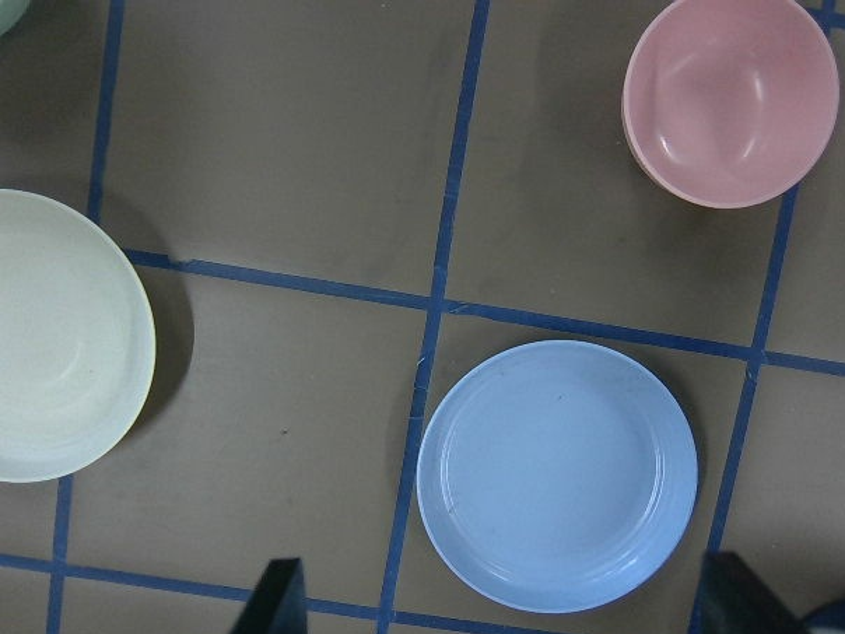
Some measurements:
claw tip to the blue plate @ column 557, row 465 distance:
332 mm.
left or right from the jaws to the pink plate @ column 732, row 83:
Right.
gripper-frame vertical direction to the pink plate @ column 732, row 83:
Up.
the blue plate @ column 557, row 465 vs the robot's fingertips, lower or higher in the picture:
Higher.
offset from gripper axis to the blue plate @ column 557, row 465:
Right 66 mm and down 68 mm.
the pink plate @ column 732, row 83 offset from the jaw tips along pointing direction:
304 mm.
